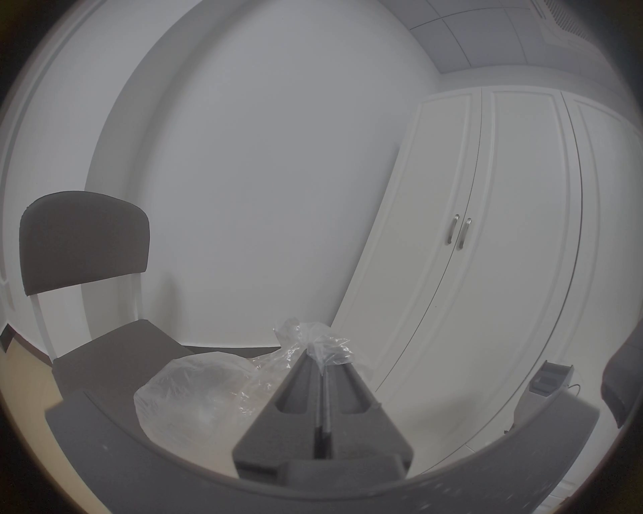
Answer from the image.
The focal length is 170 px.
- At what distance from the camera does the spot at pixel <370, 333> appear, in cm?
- About 70.1 centimeters.
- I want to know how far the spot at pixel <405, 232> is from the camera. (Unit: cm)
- It's 67.0 centimeters away.
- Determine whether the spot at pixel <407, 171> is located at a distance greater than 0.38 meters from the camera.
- Yes.
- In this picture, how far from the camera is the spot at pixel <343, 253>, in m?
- It's roughly 1.053 meters from the lens.
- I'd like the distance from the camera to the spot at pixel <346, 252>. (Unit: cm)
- 105.8 centimeters, roughly.
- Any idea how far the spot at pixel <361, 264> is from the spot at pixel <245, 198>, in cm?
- Close to 60.5 centimeters.
